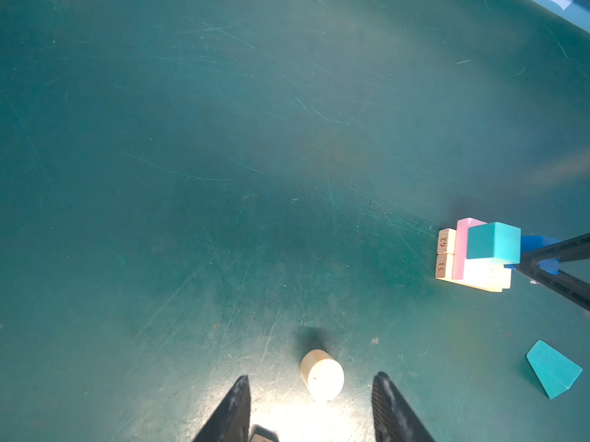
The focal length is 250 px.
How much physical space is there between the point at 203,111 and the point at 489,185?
12.65 inches

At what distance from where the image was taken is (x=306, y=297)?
22.3 centimetres

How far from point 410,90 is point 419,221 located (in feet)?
0.463

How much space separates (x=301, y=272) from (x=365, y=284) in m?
0.065

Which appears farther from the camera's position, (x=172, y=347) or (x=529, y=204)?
(x=529, y=204)

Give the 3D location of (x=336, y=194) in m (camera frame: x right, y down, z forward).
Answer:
(0.041, -0.024, 0.245)

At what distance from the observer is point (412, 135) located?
274 mm

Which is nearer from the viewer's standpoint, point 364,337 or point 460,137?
point 364,337

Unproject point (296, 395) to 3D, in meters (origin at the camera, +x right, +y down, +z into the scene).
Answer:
(0.002, 0.143, 0.207)

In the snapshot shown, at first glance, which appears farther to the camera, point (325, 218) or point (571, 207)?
point (571, 207)

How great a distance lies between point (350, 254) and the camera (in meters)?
0.238

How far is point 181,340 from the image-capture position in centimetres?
20.0

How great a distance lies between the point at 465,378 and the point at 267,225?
0.254 meters

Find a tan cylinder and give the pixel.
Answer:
[322,375]

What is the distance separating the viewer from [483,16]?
0.322 m

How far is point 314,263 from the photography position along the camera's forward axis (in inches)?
9.05

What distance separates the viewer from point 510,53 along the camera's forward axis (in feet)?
1.057

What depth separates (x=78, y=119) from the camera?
0.216m
